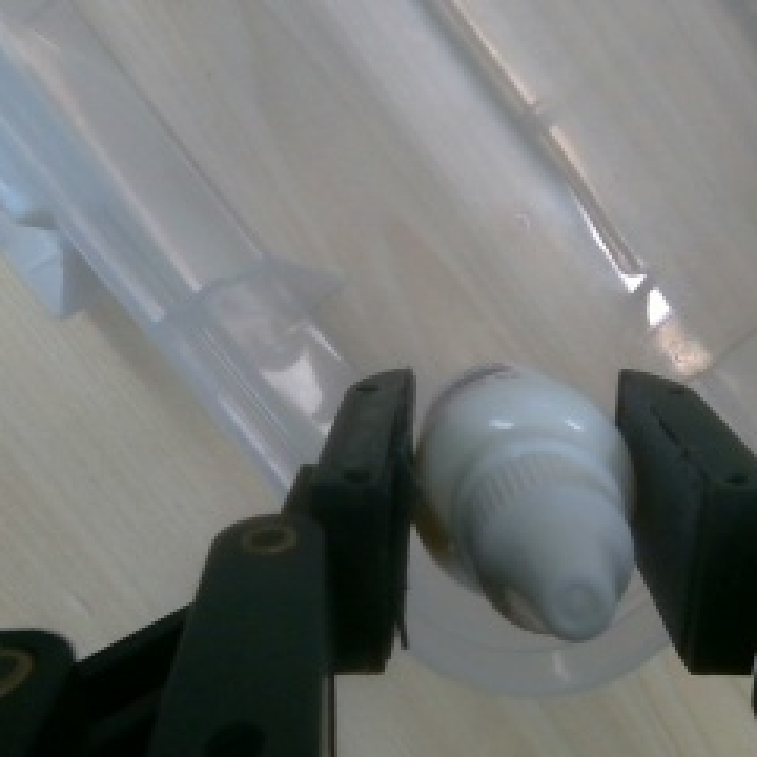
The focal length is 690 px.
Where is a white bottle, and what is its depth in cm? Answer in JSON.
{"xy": [522, 512], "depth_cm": 7.6}
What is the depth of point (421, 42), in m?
0.209
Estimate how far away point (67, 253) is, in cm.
13.9
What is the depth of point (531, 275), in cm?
21.9
